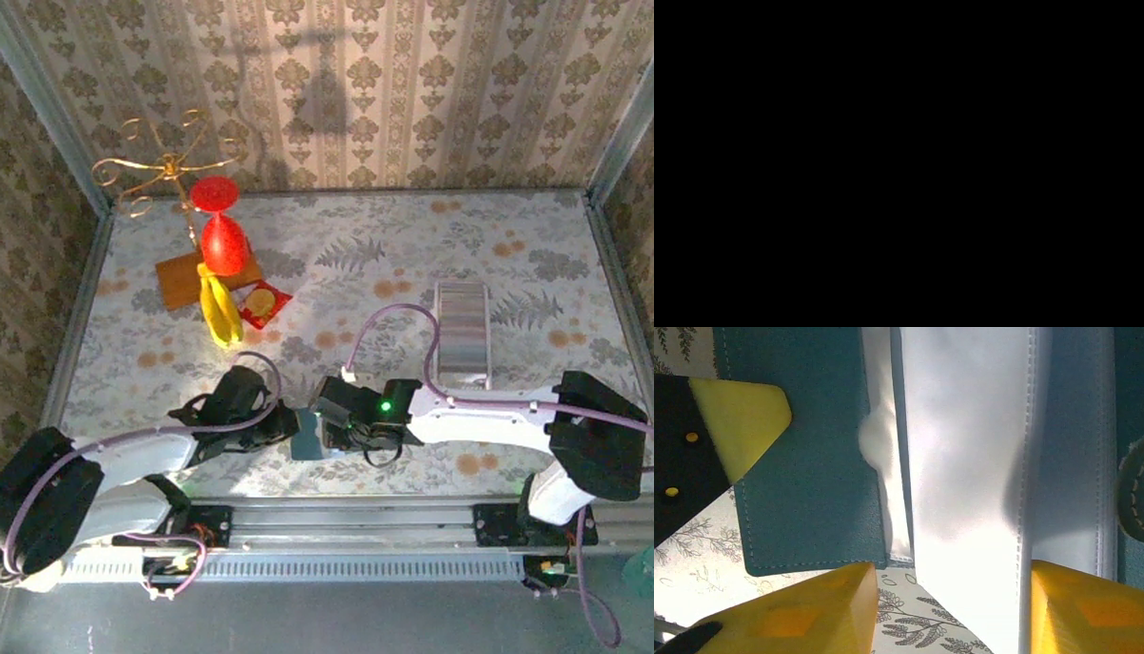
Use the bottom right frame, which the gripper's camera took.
If I wanted my jaws lined up with the card holder at 809,469, how far would I slide sideways in mm? Use a full sentence.
Answer: The left/right displacement of the card holder at 809,469 relative to the tool tip is 54 mm left.
The card holder at 809,469 is how far from the camera in mm? Use a full sentence.
Answer: Looking through the camera, the card holder at 809,469 is about 146 mm away.
